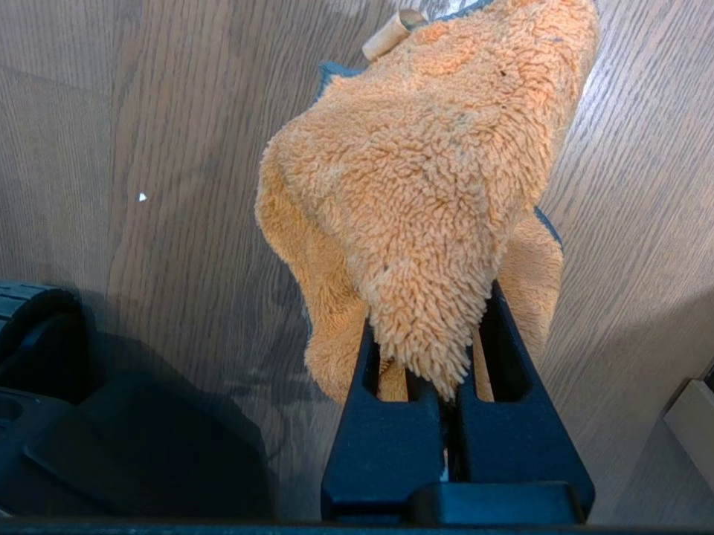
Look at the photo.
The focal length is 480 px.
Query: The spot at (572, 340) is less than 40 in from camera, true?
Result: yes
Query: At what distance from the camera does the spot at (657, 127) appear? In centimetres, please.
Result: 38.7 cm
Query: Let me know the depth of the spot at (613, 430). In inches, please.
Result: 20.4 in
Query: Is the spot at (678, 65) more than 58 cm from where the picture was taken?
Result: no
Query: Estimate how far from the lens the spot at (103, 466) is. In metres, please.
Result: 0.330 m
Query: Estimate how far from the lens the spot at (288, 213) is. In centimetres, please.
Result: 15.1 cm
